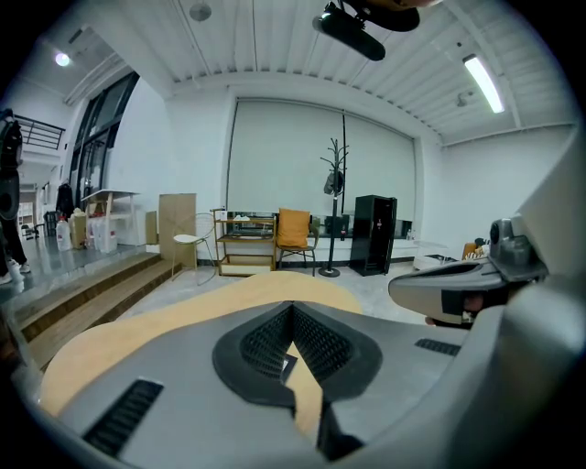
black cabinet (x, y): column 374, row 234
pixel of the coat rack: column 334, row 183
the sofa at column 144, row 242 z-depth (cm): no sofa in view
